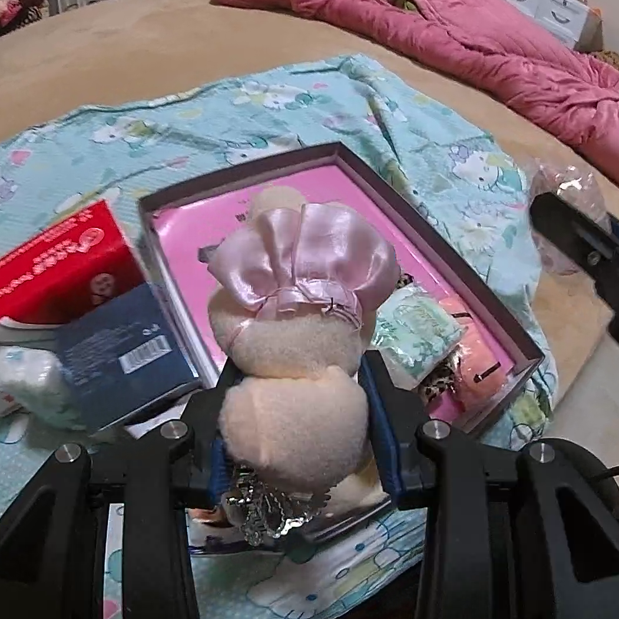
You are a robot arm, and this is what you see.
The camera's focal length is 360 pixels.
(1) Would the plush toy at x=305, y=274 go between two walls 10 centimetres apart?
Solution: Yes
